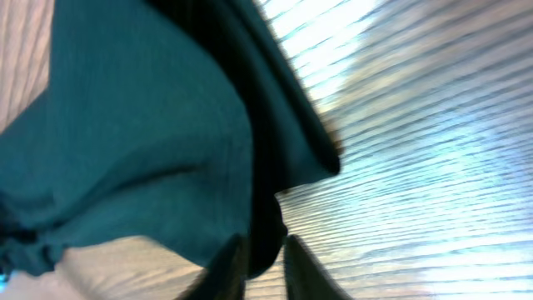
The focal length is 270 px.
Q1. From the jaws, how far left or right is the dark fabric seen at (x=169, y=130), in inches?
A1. It's 2.3 inches to the left.

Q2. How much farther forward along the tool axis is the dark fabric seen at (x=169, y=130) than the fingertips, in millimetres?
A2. About 86 millimetres, forward only.

